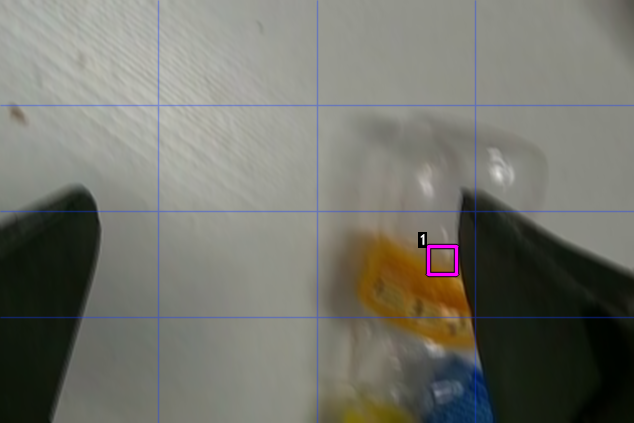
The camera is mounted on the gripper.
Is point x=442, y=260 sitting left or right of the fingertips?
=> Right.
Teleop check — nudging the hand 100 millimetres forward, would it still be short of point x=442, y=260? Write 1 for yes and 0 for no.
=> 0
